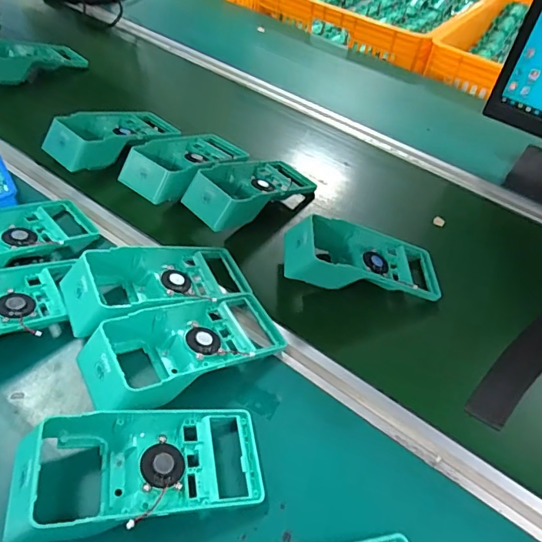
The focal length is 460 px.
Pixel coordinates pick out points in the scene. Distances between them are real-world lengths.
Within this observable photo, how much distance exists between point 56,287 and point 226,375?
0.666ft

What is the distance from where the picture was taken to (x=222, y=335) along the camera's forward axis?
460 millimetres

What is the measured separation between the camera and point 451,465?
1.359 ft

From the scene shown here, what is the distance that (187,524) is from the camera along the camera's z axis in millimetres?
356

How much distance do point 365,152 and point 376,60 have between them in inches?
16.77

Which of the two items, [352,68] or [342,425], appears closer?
[342,425]

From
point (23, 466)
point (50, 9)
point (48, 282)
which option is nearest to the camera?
point (23, 466)

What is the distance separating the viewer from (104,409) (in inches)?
14.50

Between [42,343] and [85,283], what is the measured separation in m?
0.08

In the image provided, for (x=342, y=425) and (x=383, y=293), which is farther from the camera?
(x=383, y=293)

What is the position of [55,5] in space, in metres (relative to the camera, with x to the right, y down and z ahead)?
(-0.538, -0.663, 1.140)

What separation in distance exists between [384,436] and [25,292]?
1.268 ft

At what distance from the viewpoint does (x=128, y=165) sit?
23.50 inches

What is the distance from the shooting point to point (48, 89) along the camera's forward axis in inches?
33.05

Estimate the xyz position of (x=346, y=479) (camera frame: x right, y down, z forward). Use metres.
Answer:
(0.067, 0.183, 0.402)

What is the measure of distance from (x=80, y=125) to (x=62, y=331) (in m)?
0.34

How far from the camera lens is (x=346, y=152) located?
0.76 metres

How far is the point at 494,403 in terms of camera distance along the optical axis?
29.6 cm

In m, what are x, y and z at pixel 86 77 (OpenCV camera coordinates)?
(-0.352, -0.369, 0.873)

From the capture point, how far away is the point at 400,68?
3.394 feet

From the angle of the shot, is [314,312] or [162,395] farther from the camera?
[314,312]

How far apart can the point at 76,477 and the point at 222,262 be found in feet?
0.87

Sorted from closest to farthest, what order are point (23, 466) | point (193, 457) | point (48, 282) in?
point (23, 466), point (193, 457), point (48, 282)
